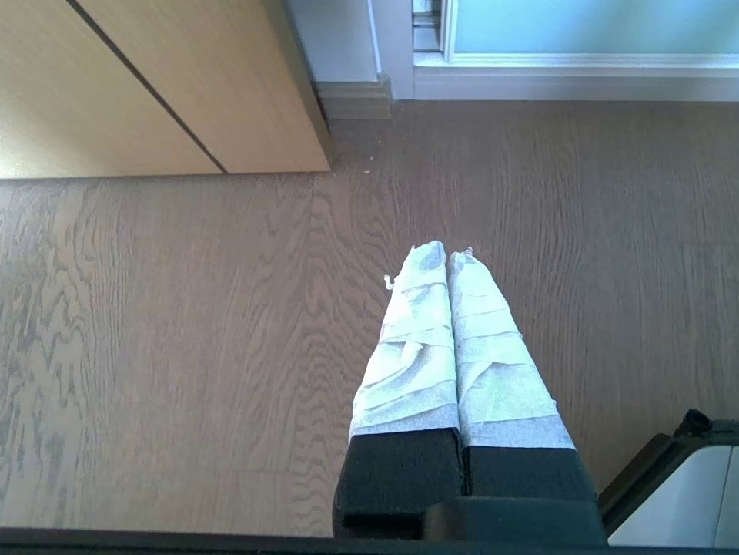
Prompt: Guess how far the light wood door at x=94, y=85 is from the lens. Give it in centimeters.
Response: approx. 53.4 cm

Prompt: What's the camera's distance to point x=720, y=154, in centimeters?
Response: approx. 70.9 cm

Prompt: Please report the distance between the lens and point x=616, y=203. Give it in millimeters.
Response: approx. 706 mm

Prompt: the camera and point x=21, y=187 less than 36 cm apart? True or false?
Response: false

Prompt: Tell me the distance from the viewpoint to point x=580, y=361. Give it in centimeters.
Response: approx. 66.0 cm

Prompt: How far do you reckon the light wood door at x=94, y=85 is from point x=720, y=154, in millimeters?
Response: approx. 819 mm

